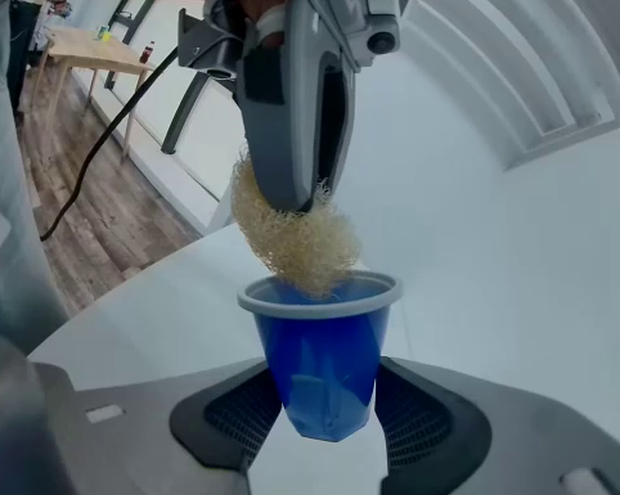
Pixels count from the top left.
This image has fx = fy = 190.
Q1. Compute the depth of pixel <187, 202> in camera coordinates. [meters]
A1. The depth is 1.28 m.

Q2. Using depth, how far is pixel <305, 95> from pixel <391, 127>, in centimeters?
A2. I get 100 cm.

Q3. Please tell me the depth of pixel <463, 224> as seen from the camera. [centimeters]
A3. Close to 75 cm.

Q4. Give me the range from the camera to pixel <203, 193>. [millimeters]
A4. Somewhere near 1422 mm.

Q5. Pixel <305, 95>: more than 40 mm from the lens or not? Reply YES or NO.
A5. YES.

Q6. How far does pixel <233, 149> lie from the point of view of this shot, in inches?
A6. It's about 52 in away.

